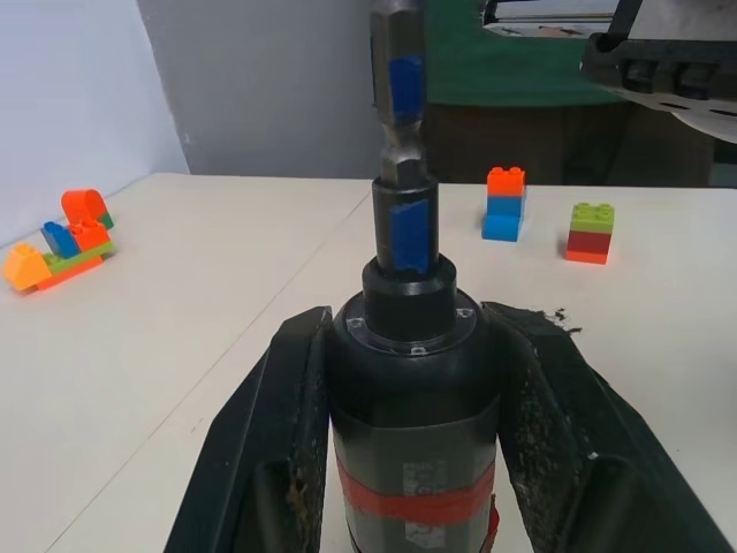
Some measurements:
Q1. the depth at the spot at pixel (403, 266), in mm?
A1. 73 mm, roughly.

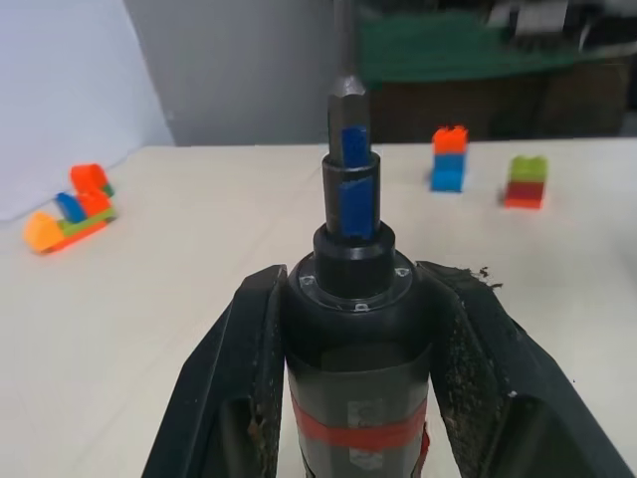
Q2. the depth at the spot at pixel (439, 183), in mm?
A2. 421 mm, roughly.

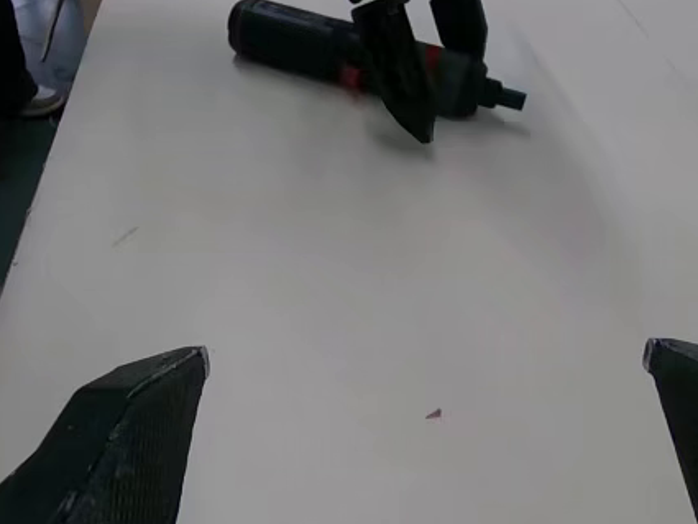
Q3. the depth at the spot at pixel (119, 473), in mm?
A3. 68 mm, roughly.

